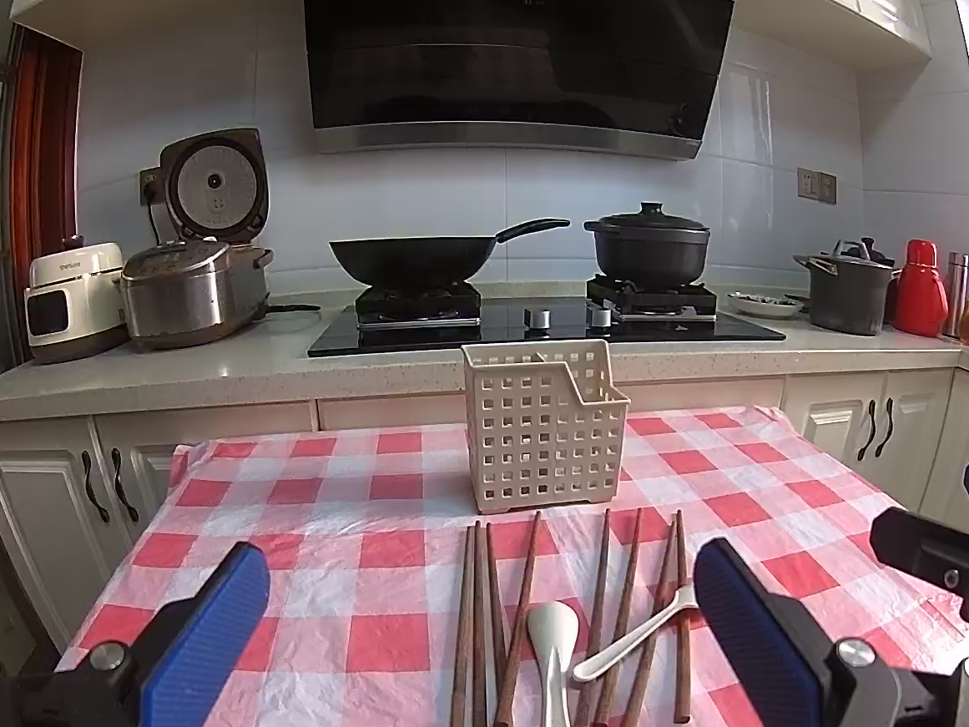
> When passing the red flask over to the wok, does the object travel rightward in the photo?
no
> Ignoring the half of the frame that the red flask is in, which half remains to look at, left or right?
left
